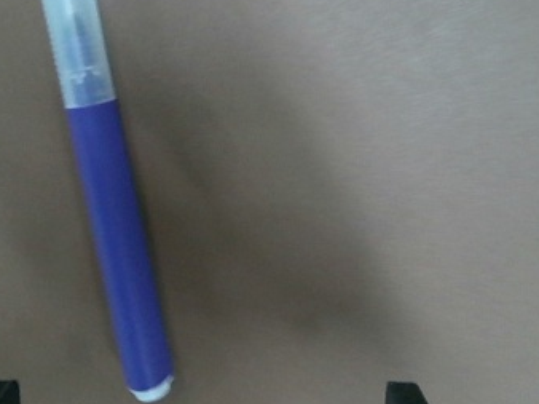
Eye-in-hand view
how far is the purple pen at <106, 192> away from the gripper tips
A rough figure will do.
7 cm.
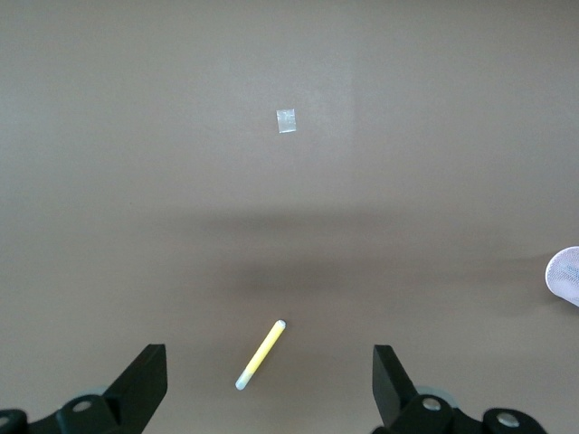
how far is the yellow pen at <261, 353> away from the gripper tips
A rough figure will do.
40 cm.
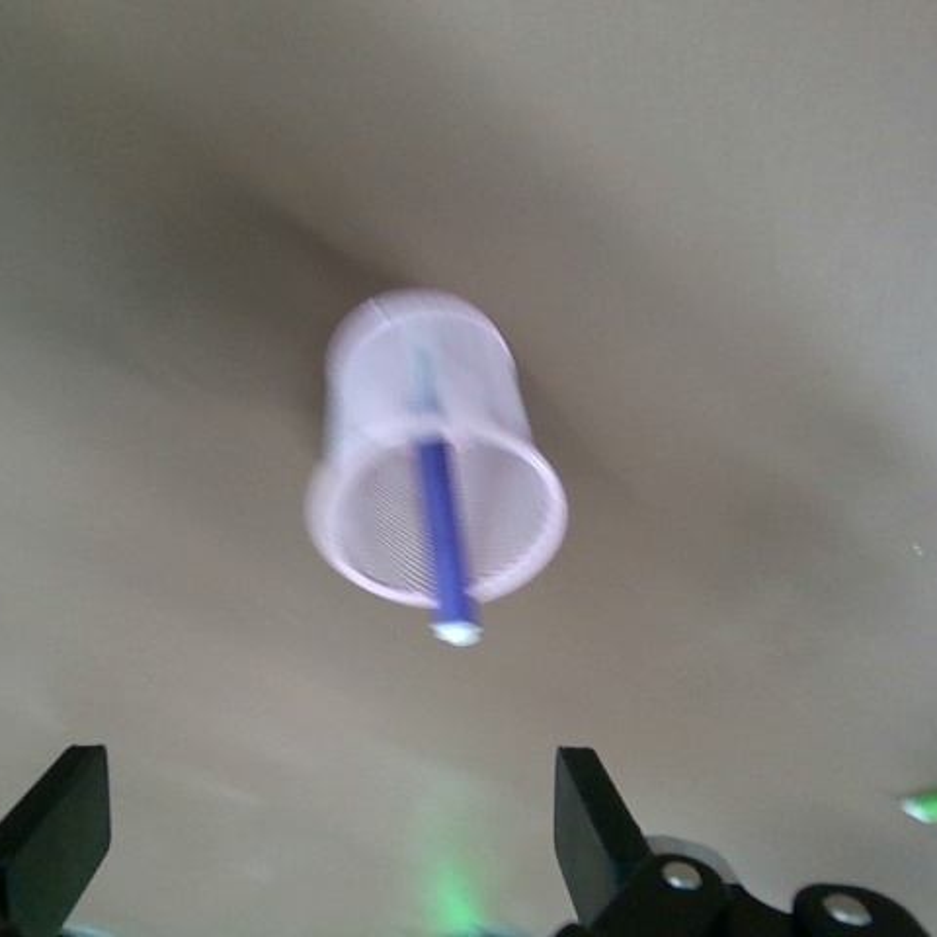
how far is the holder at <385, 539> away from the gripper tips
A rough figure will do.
16 cm.
